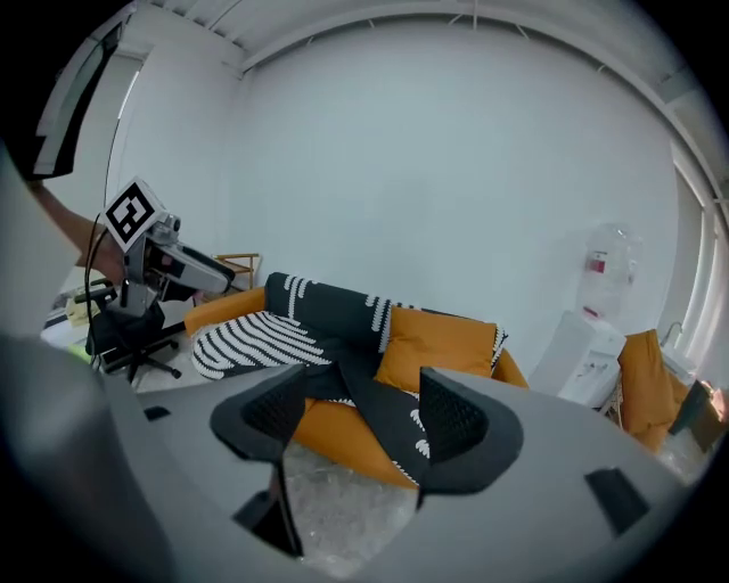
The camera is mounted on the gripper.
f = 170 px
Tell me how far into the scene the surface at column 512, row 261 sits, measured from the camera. Approx. 68 centimetres
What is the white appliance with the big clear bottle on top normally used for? It is normally used for dispensing drinking water.
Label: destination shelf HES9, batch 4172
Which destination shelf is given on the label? The destination shelf is HES9.
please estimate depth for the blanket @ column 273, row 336 Approx. 88 centimetres
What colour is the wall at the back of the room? The wall is white.
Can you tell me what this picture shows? A fisheye view past a gripper's dark jaws shows a room with a draped sofa against a plain wall, a water dispenser to the right, and someone's arm with another gripper device on the left.
